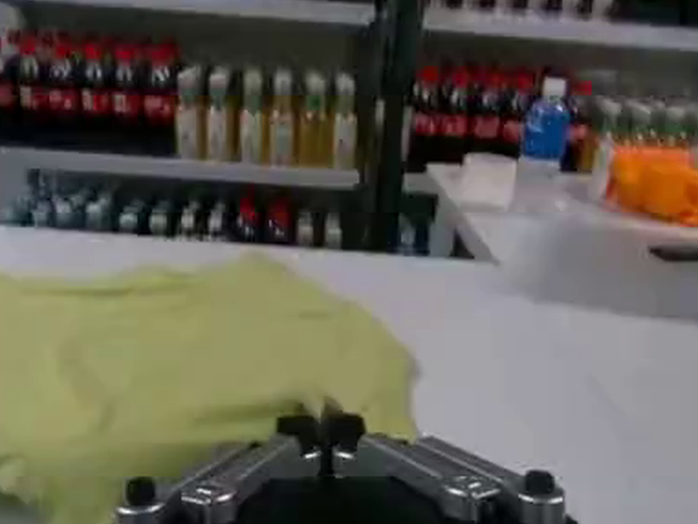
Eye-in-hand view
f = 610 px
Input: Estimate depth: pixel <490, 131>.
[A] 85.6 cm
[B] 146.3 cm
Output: [B]
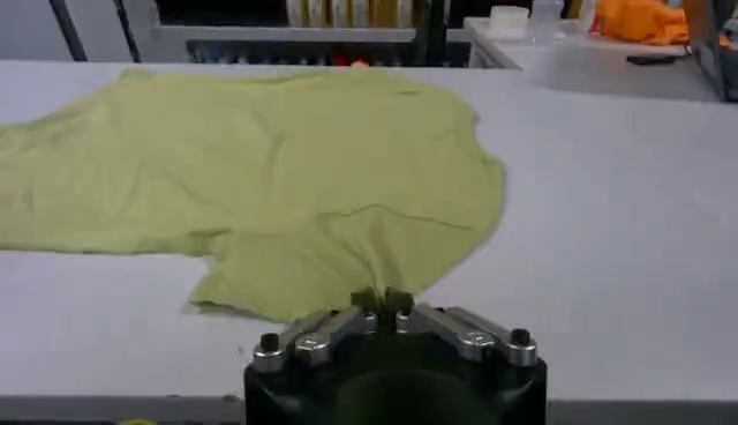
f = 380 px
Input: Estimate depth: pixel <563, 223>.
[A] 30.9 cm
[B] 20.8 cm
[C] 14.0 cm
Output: [A]
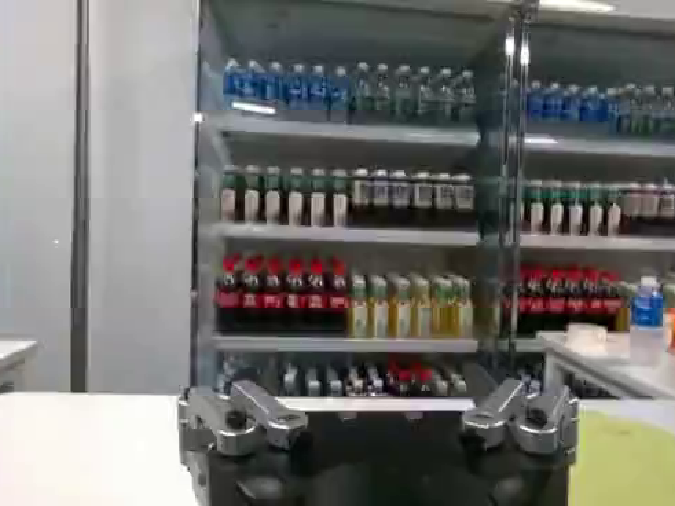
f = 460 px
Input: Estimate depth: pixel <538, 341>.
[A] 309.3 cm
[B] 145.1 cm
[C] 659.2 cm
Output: [B]
